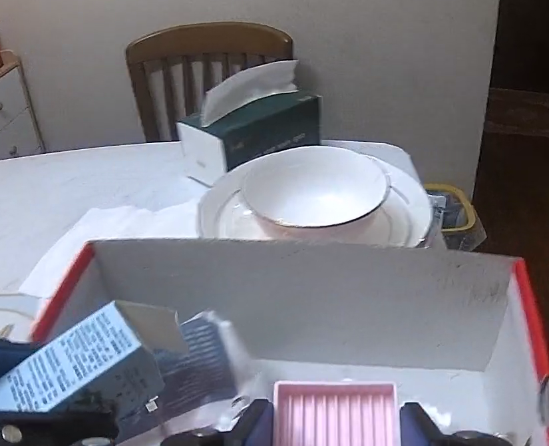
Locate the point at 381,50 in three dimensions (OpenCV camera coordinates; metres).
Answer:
(0.256, -0.441, 1.180)

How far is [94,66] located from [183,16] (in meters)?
0.290

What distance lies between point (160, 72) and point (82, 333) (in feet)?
3.904

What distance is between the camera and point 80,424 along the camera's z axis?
0.158 metres

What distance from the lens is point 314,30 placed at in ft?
3.843

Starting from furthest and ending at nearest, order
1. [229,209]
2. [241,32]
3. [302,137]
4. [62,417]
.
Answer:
[241,32], [302,137], [229,209], [62,417]

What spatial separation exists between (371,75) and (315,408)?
118.4cm

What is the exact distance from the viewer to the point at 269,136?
544mm

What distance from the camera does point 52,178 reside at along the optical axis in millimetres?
641

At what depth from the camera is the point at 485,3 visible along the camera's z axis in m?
1.062

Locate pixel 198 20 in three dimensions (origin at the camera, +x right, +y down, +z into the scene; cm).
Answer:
(-20.1, -51.4, 117.9)

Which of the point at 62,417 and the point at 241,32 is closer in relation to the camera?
the point at 62,417

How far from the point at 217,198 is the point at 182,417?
0.225 metres

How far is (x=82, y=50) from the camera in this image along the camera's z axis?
124.2 cm

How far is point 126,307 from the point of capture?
18.8cm

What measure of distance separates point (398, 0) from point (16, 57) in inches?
41.19

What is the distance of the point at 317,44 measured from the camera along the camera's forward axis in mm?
1192

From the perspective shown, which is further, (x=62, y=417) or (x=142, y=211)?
(x=142, y=211)

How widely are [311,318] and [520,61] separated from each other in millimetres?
2828

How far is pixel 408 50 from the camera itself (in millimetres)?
1168

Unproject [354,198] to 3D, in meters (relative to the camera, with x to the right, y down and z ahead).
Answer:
(0.063, -0.020, 0.395)

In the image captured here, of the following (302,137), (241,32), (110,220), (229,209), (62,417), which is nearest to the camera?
(62,417)

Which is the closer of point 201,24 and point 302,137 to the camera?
point 302,137
